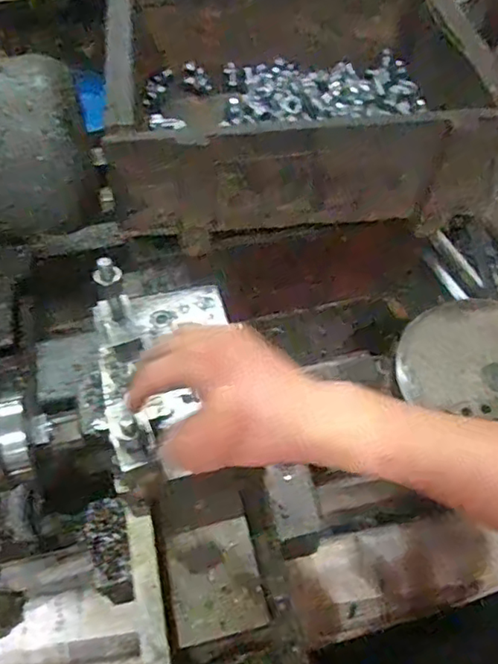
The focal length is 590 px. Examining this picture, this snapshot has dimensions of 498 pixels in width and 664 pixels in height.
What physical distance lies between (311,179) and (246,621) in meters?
0.405

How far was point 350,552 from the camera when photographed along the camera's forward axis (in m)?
0.571

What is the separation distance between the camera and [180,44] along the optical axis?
73.2 cm

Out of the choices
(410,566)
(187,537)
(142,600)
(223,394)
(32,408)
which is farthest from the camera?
(32,408)

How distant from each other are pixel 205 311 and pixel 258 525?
0.188 meters

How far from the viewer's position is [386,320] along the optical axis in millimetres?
771

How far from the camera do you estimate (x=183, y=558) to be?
0.443 m

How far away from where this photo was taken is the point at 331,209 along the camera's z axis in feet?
1.984

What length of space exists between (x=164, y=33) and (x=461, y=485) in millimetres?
646

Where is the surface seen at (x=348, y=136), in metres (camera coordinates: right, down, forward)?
(0.097, -0.189, 0.567)

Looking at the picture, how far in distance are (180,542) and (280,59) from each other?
0.597 m

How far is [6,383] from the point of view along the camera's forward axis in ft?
2.370

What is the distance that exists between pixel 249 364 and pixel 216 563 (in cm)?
19.8

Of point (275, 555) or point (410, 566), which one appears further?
point (410, 566)

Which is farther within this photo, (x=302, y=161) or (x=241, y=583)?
(x=302, y=161)

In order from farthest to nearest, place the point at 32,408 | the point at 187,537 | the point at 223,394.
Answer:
1. the point at 32,408
2. the point at 187,537
3. the point at 223,394

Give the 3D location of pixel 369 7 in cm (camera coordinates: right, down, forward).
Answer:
(15.0, -40.3, 72.7)

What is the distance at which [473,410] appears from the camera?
51.8 centimetres

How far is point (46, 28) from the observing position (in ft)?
3.520

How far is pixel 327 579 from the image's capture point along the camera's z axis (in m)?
0.565

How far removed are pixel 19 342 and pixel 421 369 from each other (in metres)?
0.477

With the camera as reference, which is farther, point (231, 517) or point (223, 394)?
point (231, 517)

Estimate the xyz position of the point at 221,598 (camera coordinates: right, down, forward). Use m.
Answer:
(-0.020, 0.190, 0.423)
